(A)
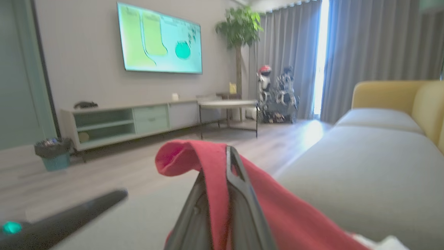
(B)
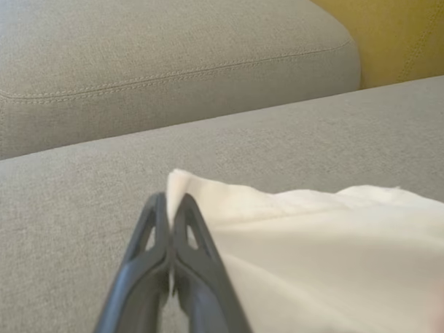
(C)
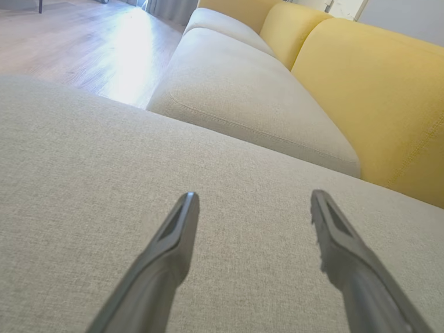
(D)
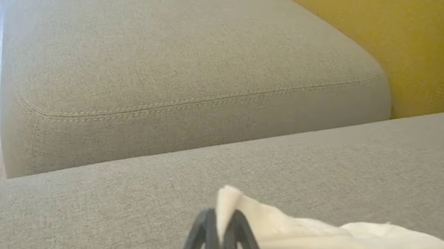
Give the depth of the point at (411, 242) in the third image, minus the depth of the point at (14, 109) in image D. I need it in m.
-0.06 m

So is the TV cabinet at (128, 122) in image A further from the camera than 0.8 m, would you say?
yes

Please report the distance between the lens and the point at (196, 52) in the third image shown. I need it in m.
0.95 m

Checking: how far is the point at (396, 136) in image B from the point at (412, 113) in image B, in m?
0.05 m

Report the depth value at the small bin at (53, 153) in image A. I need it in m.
1.48 m

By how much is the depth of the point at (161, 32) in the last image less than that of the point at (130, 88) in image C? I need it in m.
0.91 m

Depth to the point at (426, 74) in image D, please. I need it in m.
0.58 m

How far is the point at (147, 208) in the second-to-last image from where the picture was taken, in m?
0.26 m

